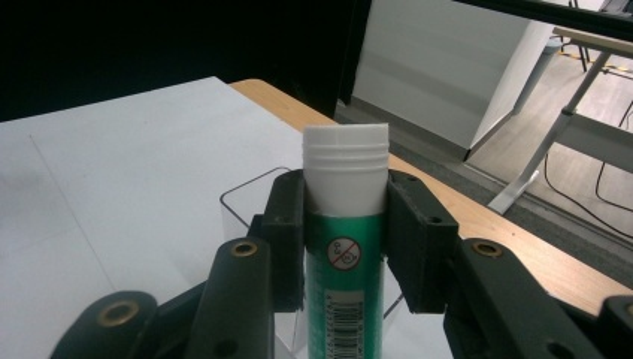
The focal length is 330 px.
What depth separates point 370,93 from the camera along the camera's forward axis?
6.246ft

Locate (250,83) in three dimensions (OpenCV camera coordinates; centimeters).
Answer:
(-13.0, -19.0, 64.1)

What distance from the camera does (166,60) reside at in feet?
2.957

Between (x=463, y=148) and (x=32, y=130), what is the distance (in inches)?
66.11

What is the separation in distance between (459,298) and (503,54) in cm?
161.3

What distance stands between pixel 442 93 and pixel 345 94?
1.938ft

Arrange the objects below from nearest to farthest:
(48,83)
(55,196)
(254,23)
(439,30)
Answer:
1. (55,196)
2. (48,83)
3. (254,23)
4. (439,30)

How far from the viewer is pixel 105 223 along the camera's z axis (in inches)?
12.53

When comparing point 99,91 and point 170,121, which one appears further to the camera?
point 99,91

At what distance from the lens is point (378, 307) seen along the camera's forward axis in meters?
0.099

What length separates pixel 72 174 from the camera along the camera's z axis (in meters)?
0.364

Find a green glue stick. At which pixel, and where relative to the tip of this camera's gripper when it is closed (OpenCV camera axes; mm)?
(344, 247), offset (-1, 13, -22)

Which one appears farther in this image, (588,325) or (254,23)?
(254,23)

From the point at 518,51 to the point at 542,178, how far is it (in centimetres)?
66.6

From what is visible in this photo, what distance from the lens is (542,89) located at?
107.49 inches

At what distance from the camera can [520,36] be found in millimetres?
1308

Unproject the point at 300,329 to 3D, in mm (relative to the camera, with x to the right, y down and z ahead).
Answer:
(-10, 99, 214)

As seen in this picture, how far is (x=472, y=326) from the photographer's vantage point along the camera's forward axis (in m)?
0.067
